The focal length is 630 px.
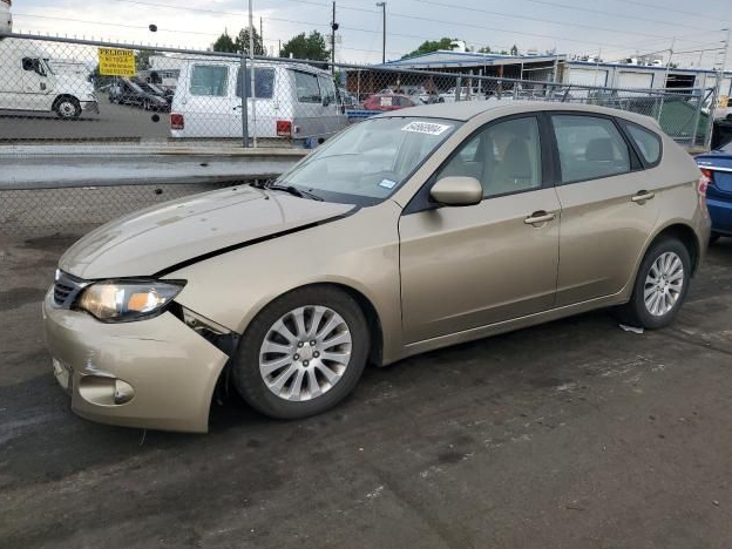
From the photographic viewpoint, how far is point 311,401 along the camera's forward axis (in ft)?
10.7

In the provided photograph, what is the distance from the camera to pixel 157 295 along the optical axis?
2.84 meters

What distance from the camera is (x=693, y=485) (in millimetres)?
2777

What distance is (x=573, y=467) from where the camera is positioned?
2892mm

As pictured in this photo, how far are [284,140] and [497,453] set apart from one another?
21.6 feet

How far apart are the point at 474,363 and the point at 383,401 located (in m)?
0.81

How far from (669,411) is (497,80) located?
6.96 m

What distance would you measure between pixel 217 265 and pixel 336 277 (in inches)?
23.2

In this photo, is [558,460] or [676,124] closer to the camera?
[558,460]

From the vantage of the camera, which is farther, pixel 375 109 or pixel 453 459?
pixel 375 109

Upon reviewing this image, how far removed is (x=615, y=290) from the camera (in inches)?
172

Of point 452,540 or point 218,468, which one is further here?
point 218,468

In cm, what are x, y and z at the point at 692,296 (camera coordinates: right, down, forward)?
(294, 20, 567)

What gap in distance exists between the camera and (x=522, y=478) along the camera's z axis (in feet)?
9.22

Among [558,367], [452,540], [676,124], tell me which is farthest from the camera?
[676,124]

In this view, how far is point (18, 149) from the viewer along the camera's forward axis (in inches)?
240

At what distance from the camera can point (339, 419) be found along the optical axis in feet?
10.8

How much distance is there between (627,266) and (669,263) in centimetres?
52

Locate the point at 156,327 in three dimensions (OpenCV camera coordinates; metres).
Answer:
(-0.93, 0.24, 2.79)

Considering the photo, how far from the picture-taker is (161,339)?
2.79 meters

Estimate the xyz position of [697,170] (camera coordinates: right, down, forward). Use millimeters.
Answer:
(2503, -784, 4756)

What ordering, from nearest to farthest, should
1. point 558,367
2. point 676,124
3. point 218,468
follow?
point 218,468 → point 558,367 → point 676,124

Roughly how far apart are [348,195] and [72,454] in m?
1.95
